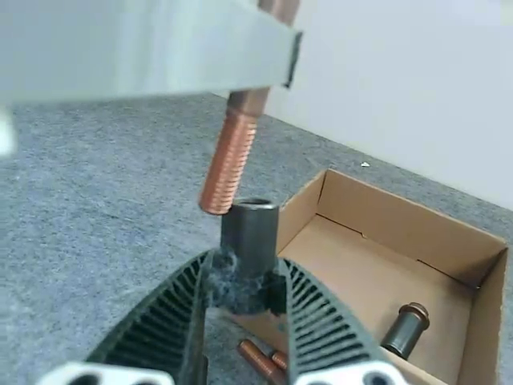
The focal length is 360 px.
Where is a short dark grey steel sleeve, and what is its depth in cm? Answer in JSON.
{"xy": [249, 237], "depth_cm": 10.6}
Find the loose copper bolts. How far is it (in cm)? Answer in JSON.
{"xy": [258, 358], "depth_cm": 22.0}
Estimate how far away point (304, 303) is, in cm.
9.7
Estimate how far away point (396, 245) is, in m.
0.323
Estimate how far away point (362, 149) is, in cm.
48.9
